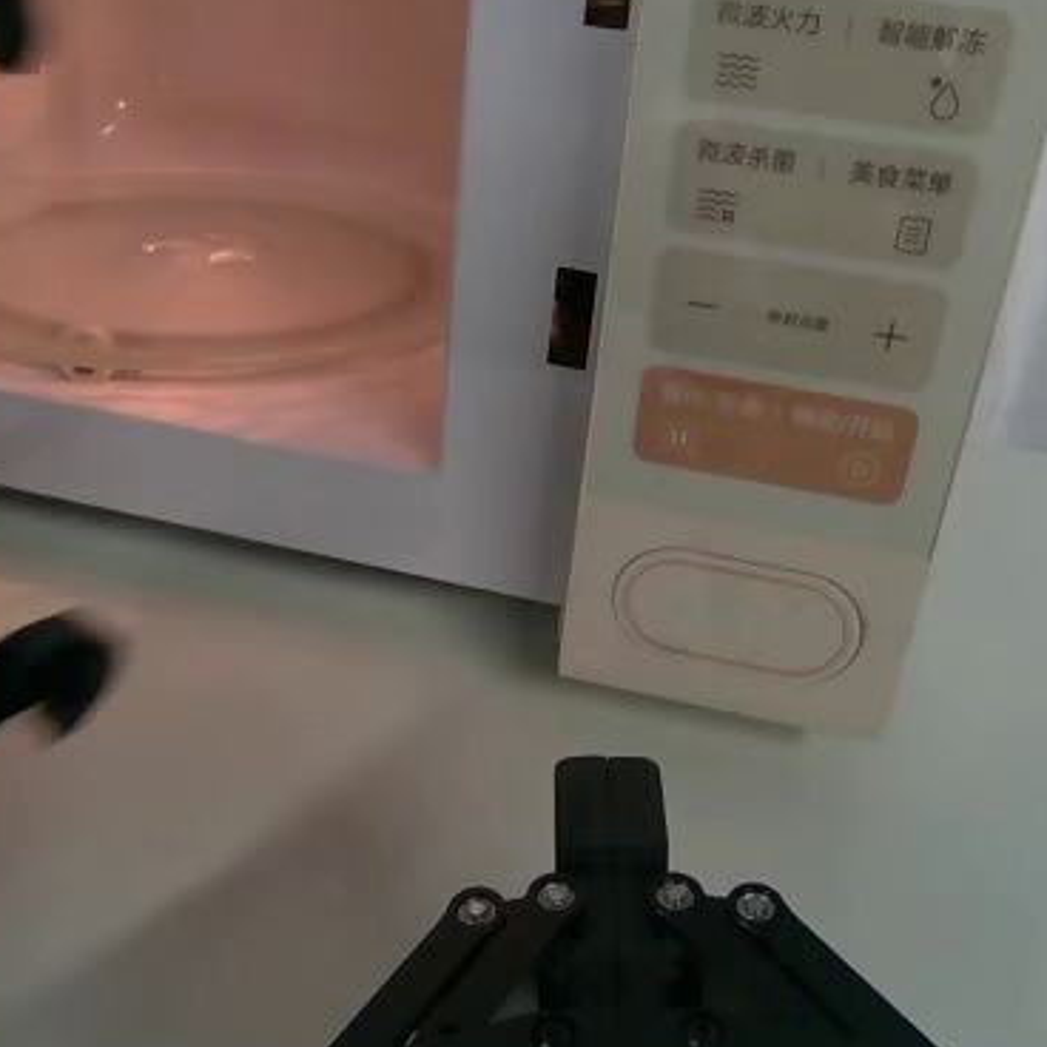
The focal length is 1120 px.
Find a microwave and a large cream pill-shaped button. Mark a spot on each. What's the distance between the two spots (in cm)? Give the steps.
Microwave: at (490, 186), depth ≈ 23.9 cm
Large cream pill-shaped button: at (758, 618), depth ≈ 26.2 cm
Offset in the image plane ≈ 11.4 cm
Depth offset = 26.2 - 23.9 = 2.3 cm
Total distance = sqrt(offset in the image plane^2 + depth offset^2) = sqrt(11.4^2 + 2.3^2) = 11.6 cm
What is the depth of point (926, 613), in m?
0.36
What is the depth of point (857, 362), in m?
0.23
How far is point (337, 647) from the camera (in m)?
0.30
